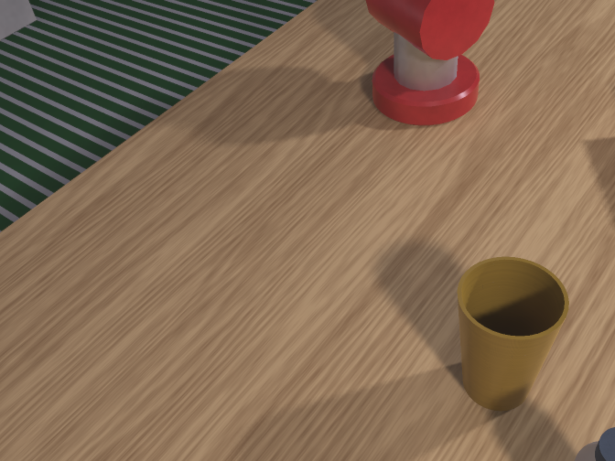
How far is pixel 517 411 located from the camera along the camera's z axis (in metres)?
0.551

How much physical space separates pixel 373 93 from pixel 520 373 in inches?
17.98

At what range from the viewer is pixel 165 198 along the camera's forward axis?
779 mm

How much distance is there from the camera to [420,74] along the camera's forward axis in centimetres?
80.6

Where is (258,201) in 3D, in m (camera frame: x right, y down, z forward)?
(-0.056, -0.033, 0.760)

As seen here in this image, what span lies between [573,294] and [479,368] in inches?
6.61

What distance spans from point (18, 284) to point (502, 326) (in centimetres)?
49.1

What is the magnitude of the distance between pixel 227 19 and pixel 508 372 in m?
2.085

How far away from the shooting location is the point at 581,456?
0.435 m

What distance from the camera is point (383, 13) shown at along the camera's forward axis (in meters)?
0.779

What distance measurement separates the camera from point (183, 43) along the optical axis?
226.7 cm

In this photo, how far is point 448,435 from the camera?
0.541 meters

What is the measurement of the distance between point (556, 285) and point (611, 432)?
115 mm

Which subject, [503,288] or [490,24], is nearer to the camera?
[503,288]

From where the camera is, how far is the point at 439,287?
648mm

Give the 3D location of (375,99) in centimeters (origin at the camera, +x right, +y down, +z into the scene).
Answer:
(8.6, -16.7, 85.3)

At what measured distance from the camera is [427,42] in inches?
29.25

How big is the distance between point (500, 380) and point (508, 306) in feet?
0.209

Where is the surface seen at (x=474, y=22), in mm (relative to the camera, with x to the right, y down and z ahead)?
(187, -234, 760)
